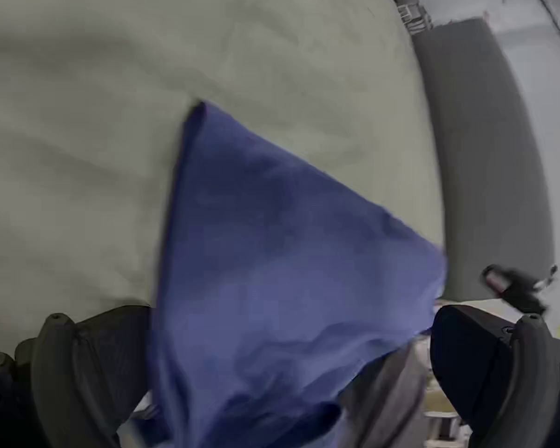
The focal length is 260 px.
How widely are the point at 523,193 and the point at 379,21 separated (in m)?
0.868

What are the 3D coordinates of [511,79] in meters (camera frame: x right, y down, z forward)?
(1.090, -0.629, 0.780)

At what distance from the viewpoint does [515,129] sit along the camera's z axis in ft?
2.553

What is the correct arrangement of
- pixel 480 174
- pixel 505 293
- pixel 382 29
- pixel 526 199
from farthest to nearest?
pixel 480 174 > pixel 526 199 > pixel 382 29 > pixel 505 293

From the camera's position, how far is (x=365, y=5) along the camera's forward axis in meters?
0.401

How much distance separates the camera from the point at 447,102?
99.6 cm

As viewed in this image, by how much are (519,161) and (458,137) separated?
303mm

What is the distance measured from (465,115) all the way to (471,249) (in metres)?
0.605

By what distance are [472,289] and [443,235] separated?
0.258 metres

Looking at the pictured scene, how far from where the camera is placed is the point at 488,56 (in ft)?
2.815

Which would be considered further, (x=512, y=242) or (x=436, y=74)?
(x=436, y=74)

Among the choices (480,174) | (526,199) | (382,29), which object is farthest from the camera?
(480,174)

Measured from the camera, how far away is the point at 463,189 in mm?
924

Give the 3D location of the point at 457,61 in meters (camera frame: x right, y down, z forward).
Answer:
(0.915, -0.803, 0.973)

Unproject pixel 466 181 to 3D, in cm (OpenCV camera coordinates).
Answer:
(77.9, -15.2, 91.8)

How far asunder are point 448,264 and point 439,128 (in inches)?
24.41

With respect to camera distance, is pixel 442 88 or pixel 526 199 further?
pixel 442 88

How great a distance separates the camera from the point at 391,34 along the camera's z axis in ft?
1.913

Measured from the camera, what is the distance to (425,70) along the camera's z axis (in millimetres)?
1089

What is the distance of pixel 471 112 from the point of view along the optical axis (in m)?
0.916

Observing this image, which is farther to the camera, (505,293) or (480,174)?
(480,174)

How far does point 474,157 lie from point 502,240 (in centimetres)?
37.1

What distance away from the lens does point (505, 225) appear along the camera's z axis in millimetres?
793
